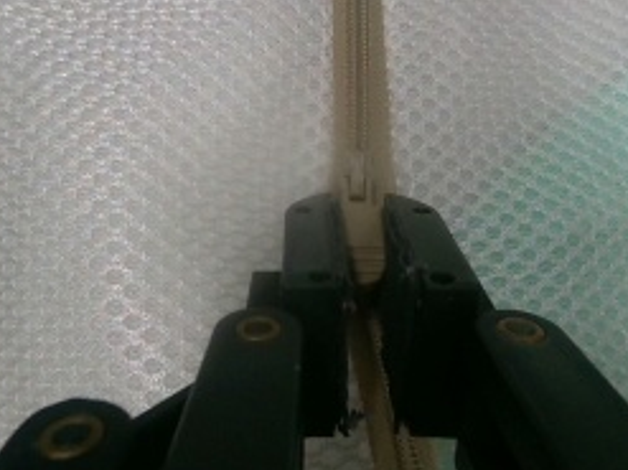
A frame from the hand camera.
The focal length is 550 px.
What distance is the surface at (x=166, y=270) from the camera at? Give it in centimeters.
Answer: Somewhere near 12 cm.
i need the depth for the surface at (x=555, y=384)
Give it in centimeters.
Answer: The camera is 6 cm from the surface at (x=555, y=384).
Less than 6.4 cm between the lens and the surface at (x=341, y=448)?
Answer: no
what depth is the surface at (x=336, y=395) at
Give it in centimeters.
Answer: Approximately 8 cm.
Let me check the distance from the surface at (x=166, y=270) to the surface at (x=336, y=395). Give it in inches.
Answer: Best guess: 2 in.
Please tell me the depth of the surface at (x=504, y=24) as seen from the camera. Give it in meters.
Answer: Somewhere near 0.13 m.
